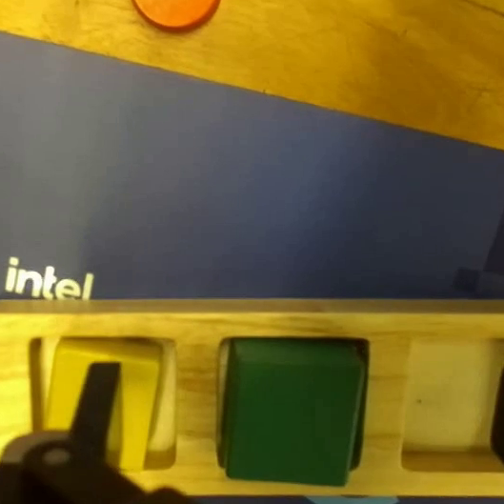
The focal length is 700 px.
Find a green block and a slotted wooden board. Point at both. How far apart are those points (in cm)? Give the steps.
Green block: at (293, 413), depth ≈ 17.6 cm
Slotted wooden board: at (197, 398), depth ≈ 18.9 cm
Gap in the image plane ≈ 2.4 cm
Depth gap = 18.9 − 17.6 = 1.3 cm
Total distance = √(gap in the image plane² + depth gap²) = √(2.4² + 1.3²) = 2.7 cm
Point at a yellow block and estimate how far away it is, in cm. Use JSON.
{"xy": [143, 379], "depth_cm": 18.2}
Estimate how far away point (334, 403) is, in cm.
17.5
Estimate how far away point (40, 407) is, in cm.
19.5
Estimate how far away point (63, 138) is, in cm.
18.2
